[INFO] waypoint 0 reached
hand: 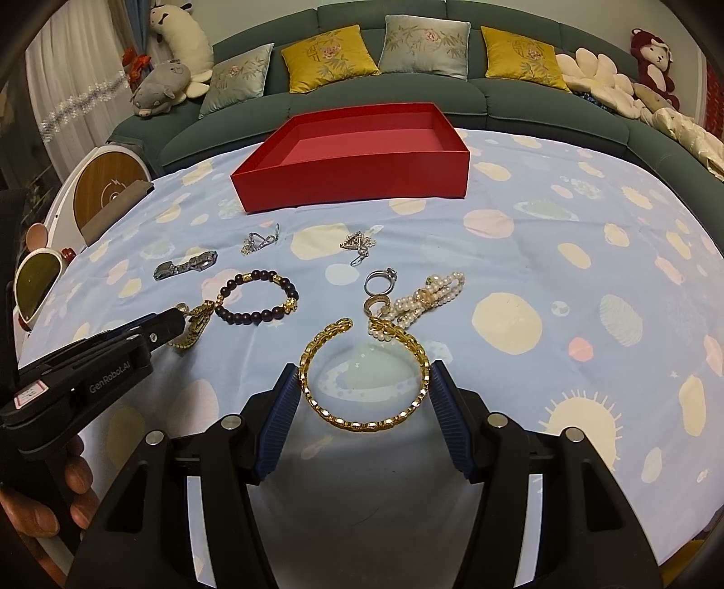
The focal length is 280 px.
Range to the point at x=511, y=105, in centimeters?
69.8 centimetres
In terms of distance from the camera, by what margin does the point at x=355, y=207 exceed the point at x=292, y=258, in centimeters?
3.8 centimetres
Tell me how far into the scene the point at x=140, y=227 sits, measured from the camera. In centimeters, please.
33.9 centimetres
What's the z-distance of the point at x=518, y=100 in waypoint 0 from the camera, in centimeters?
69.1 centimetres
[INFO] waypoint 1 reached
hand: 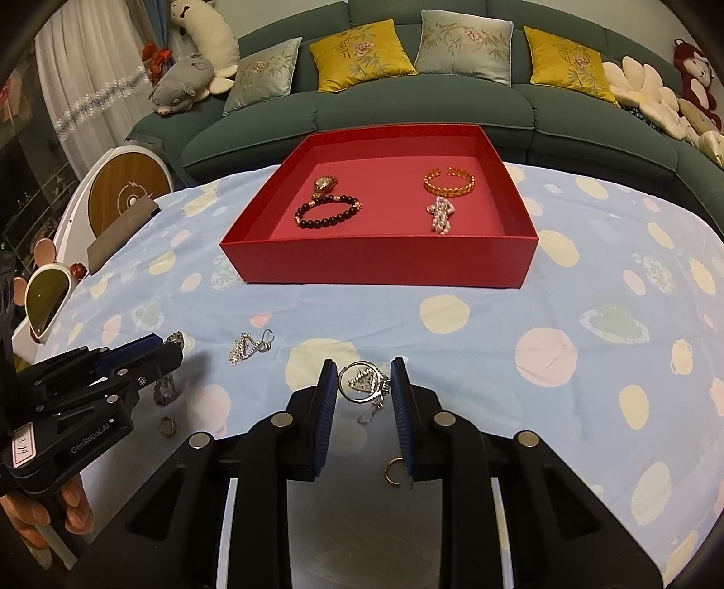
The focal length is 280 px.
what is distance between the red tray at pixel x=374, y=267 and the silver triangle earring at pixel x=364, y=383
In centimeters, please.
8.1 centimetres
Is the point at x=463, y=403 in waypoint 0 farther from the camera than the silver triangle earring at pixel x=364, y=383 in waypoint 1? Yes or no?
no
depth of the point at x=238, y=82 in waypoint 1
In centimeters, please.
101.8 centimetres
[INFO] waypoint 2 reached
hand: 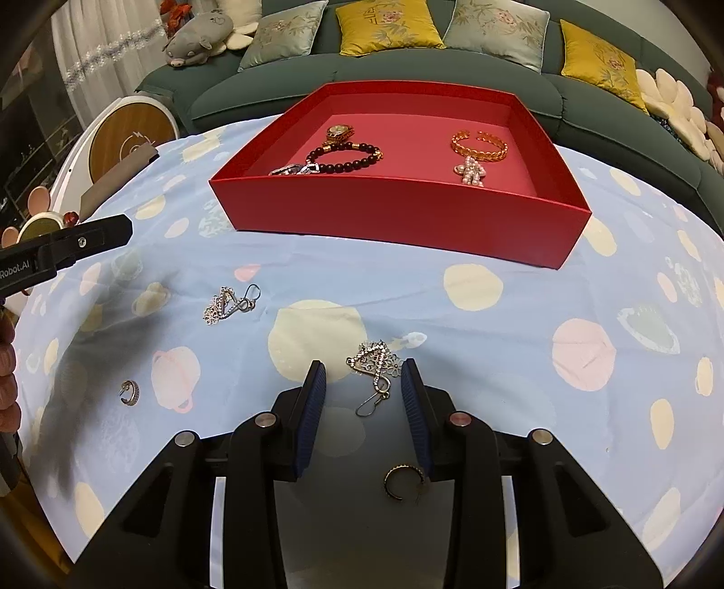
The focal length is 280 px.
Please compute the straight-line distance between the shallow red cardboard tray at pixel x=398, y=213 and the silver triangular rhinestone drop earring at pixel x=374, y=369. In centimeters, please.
8.5 centimetres
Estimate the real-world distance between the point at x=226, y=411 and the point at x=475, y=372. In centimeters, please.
12.5 centimetres
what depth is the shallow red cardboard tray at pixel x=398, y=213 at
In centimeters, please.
15.1 centimetres
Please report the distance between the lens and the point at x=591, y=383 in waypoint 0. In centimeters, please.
12.1 centimetres
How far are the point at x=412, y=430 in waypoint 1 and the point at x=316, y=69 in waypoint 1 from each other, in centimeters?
147.4 centimetres
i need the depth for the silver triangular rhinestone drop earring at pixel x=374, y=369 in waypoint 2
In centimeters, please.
12.8 centimetres
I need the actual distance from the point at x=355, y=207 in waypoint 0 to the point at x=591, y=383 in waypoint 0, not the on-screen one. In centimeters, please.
24.7 centimetres
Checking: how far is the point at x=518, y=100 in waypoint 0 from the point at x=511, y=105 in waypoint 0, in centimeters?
4.4 centimetres
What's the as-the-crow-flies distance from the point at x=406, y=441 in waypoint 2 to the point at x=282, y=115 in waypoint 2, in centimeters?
27.9 centimetres
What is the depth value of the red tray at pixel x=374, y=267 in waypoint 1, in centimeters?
19.9 centimetres
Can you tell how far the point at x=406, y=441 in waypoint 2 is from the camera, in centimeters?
10.8 centimetres
